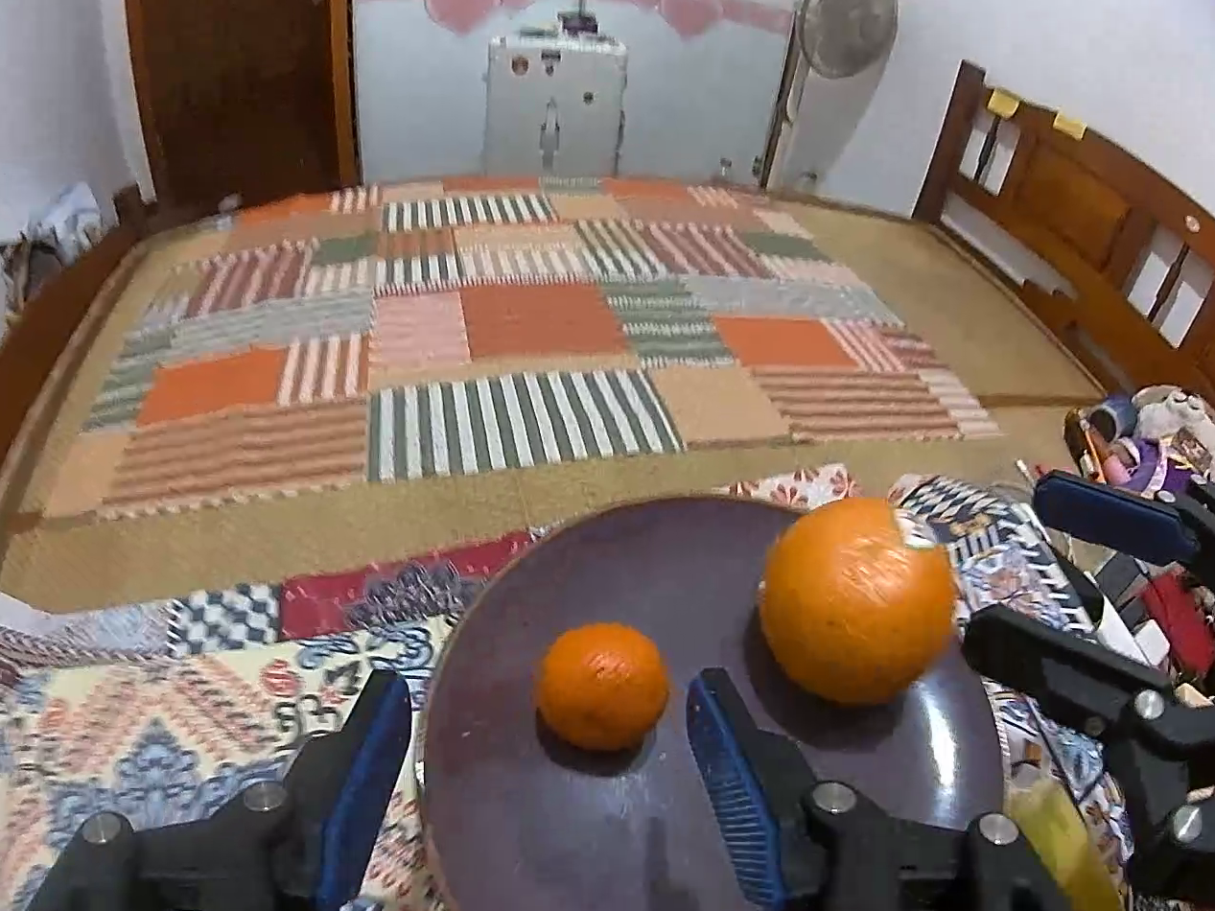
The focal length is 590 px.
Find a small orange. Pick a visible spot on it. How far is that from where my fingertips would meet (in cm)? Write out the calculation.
Where the fingertips would meet: pixel (550, 686), depth ≈ 13.1 cm
Small orange: pixel (600, 690), depth ≈ 14.8 cm
Ahead = object depth − fingertip depth = 14.8 − 13.1 = 1.7 cm
Right of the fingertips ≈ 1.3 cm
Down from the fingertips ≈ 0.6 cm
Distance = √(ahead² + right² + down²) = √(1.7² + 1.3² + 0.6²) = 2.2 cm
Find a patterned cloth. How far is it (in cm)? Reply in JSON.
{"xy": [462, 327], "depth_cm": 64.2}
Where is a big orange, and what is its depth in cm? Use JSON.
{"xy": [856, 595], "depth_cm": 15.1}
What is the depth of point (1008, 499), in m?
0.546
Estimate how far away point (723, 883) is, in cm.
14.6
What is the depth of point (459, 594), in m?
0.428
